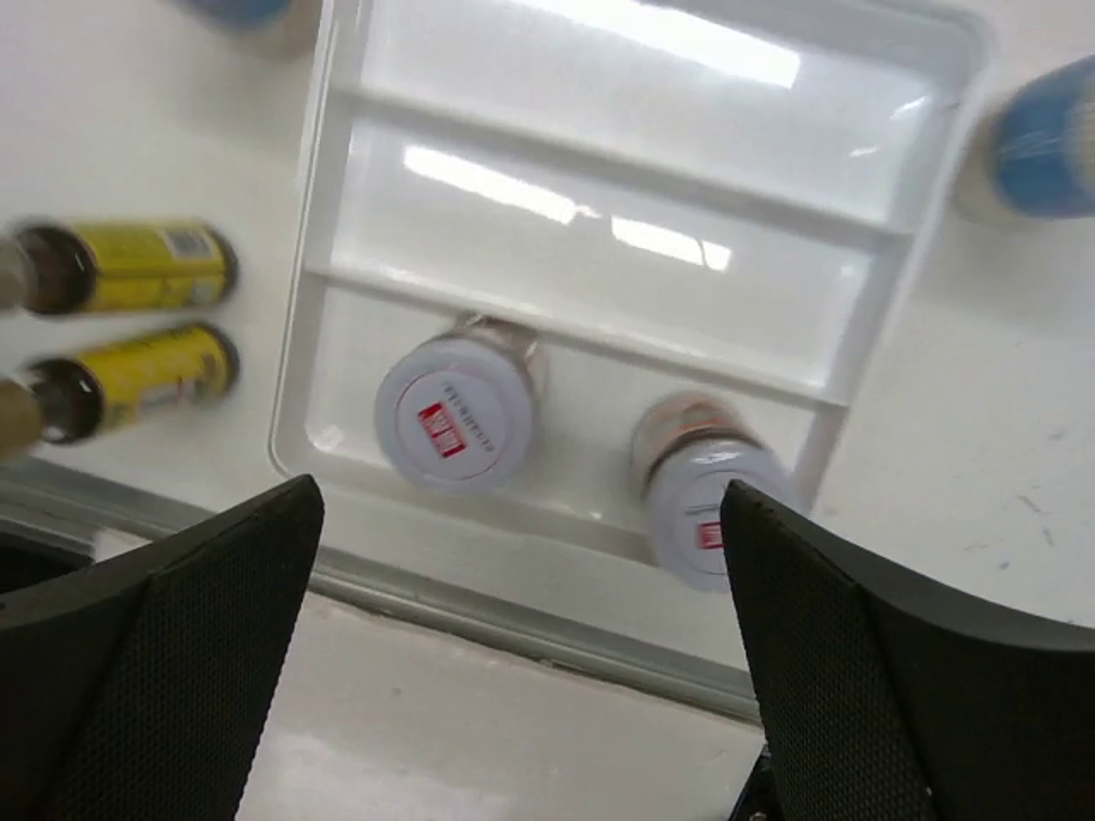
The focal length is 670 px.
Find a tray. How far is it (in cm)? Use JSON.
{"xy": [693, 189], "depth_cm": 32.0}
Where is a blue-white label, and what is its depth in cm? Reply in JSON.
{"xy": [1035, 163], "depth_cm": 25.0}
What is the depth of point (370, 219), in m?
0.334
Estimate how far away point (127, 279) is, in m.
0.273
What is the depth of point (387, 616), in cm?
39.3
